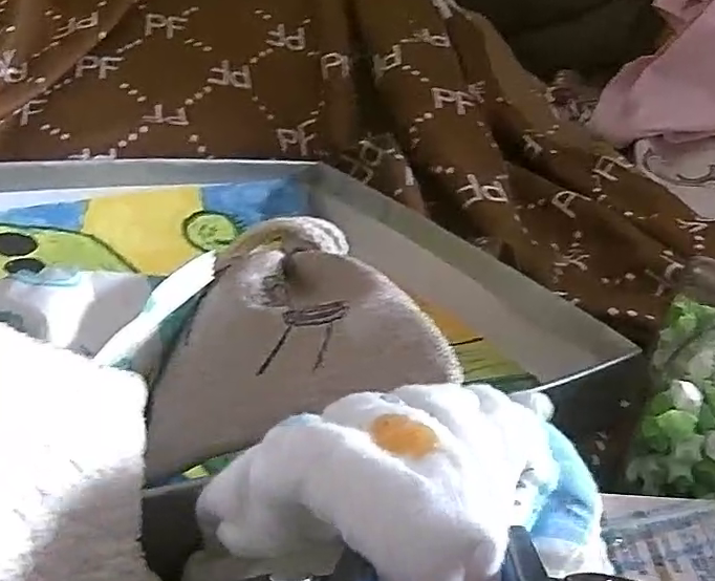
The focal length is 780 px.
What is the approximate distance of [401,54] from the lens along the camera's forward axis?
0.577m

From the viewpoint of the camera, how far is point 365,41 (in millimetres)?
609

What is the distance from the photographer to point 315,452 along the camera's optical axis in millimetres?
132

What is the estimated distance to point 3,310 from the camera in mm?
215

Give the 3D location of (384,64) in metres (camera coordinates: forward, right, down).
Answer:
(0.577, 0.018, -0.171)

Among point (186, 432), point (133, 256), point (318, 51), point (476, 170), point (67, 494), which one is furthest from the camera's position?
point (318, 51)

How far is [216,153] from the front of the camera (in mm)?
515

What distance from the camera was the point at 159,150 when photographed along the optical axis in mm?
489

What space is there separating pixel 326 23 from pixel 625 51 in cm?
34.4

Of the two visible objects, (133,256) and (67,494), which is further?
(133,256)

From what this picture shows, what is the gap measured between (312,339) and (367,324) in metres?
0.015

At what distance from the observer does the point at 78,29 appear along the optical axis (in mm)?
517

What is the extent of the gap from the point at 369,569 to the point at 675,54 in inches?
23.91

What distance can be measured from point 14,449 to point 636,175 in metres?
0.488

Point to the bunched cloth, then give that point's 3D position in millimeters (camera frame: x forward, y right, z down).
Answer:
(420, 474), at (127, 10, 30)

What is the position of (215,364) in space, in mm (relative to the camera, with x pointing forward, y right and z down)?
(214, -39, 20)

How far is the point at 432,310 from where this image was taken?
0.387 meters

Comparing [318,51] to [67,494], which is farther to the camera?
[318,51]

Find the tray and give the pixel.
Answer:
(600, 359)
